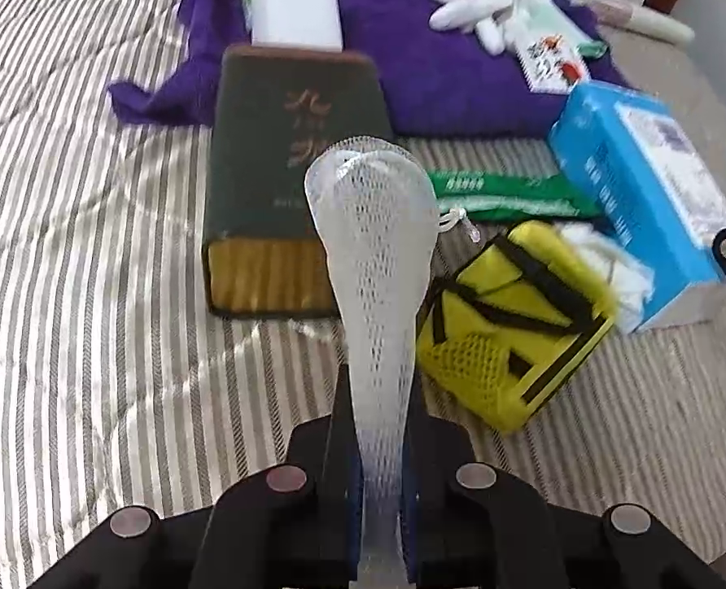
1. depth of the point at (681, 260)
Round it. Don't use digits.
Nine inches.
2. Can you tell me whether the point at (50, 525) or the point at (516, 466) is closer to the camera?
The point at (50, 525).
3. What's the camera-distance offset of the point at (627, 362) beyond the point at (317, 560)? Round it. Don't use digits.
Seven inches.
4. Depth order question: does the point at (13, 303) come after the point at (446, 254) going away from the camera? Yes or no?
No.
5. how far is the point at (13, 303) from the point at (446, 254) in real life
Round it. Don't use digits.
Nine inches.
